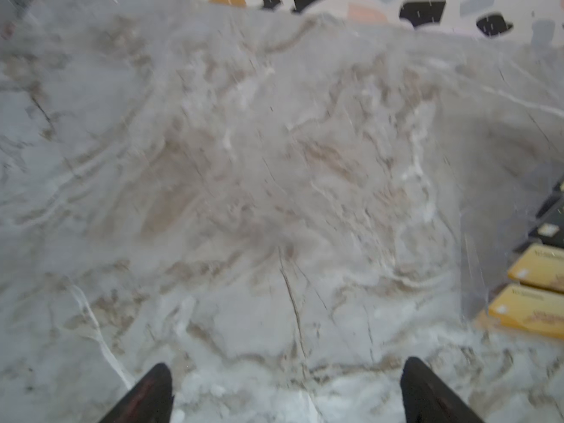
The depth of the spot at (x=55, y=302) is 243 mm.
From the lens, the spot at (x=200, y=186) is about 280 mm away.
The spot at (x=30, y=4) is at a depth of 345 mm.
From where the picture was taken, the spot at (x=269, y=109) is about 310 mm away.
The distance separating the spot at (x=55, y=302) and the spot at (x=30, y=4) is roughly 333 mm.
